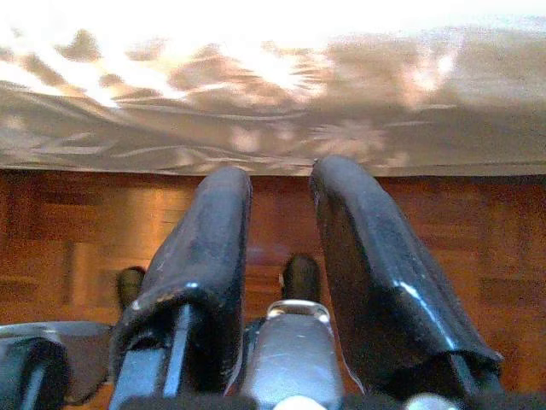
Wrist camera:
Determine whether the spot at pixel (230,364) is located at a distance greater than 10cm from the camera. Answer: nope
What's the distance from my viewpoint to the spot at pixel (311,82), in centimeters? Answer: Close to 32.3cm.
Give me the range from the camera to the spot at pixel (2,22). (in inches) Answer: The depth is 11.6in.
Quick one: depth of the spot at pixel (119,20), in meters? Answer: Roughly 0.298m from the viewpoint.
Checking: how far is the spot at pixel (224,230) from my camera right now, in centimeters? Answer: 6.4cm from the camera.
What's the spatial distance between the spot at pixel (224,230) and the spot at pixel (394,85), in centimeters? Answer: It comes to 31.3cm.
